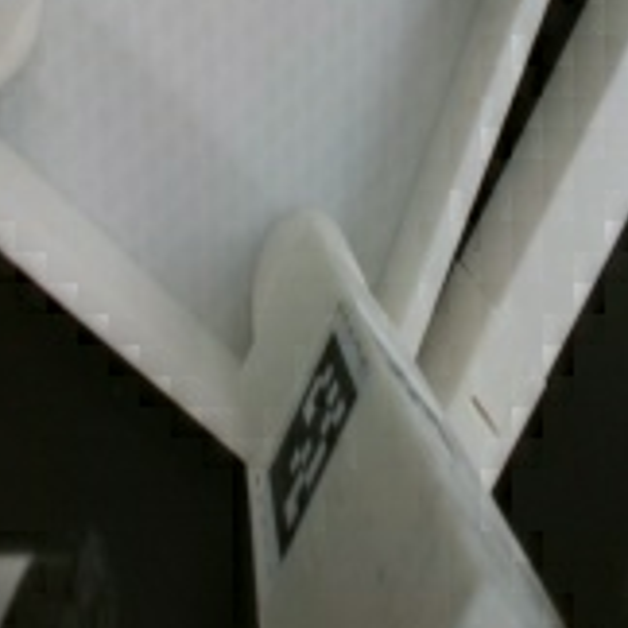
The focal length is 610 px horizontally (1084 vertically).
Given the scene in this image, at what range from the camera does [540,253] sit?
0.556ft

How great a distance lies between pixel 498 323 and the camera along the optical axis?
0.561 feet

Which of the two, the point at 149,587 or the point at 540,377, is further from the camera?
the point at 149,587

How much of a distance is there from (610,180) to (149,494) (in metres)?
0.15

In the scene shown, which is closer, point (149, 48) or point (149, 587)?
point (149, 48)

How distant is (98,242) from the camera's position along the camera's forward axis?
17.6cm

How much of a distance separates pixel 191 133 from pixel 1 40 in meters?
0.05

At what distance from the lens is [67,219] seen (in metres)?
0.17

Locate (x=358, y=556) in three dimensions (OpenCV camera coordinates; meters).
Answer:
(0.006, 0.018, 0.080)

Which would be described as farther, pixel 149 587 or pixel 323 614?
pixel 149 587

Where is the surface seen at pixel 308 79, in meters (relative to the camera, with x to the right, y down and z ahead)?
(-0.002, -0.039, 0.180)

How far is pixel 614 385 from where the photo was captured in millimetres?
213

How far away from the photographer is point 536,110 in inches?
7.40

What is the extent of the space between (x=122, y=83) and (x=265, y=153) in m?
0.04

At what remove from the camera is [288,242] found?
0.18 meters

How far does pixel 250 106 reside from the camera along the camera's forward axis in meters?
0.18

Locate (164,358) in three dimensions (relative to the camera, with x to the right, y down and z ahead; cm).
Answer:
(-4.0, 0.7, 16.6)

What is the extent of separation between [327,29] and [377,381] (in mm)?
100

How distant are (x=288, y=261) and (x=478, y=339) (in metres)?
0.06

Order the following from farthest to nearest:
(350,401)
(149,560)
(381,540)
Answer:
(149,560), (350,401), (381,540)

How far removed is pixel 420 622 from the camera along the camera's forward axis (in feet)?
0.21

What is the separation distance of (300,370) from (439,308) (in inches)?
2.91

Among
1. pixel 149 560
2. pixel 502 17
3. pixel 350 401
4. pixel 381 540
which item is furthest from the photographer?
pixel 149 560
